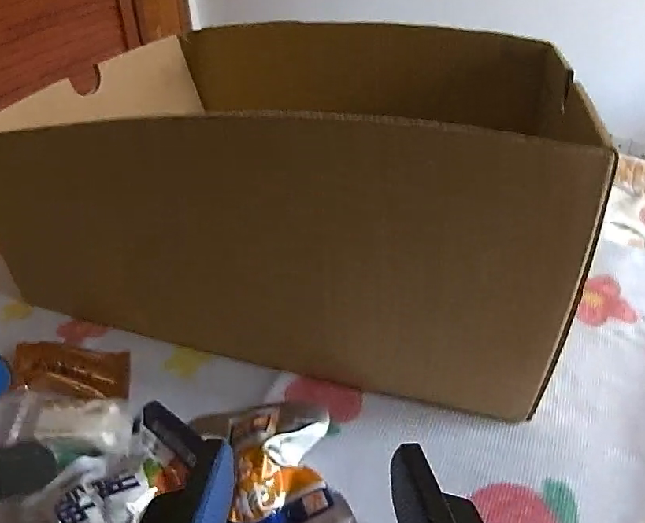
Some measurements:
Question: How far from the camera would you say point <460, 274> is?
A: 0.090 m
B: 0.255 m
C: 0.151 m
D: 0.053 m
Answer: C: 0.151 m

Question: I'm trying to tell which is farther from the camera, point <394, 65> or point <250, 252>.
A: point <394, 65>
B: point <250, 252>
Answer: A: point <394, 65>

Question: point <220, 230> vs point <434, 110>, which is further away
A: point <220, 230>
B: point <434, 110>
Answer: B: point <434, 110>

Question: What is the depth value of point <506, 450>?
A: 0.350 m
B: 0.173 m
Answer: B: 0.173 m

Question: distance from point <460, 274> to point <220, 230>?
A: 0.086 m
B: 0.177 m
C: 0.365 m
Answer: A: 0.086 m

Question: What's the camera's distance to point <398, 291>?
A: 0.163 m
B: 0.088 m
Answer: A: 0.163 m

